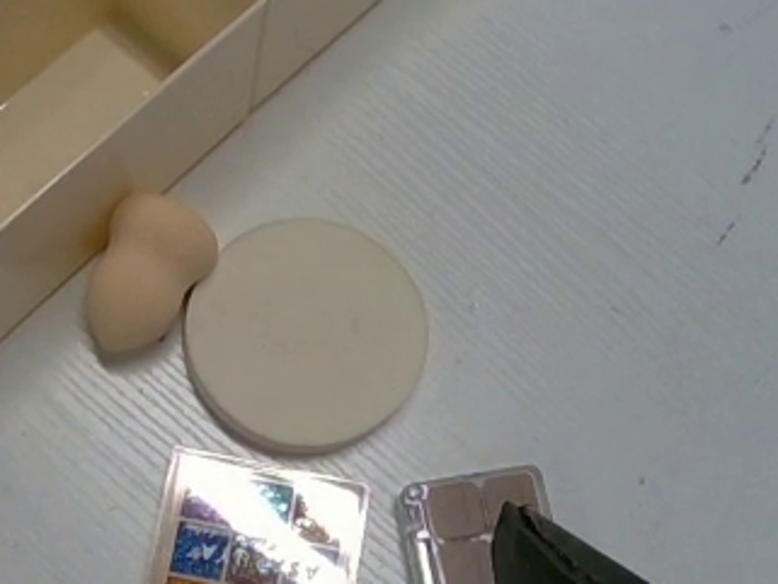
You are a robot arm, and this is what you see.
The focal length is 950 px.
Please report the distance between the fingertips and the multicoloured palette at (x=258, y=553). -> 181 mm.
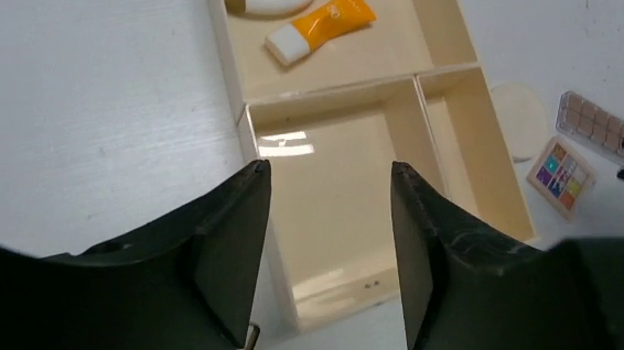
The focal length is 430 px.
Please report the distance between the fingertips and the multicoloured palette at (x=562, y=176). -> 429 mm.
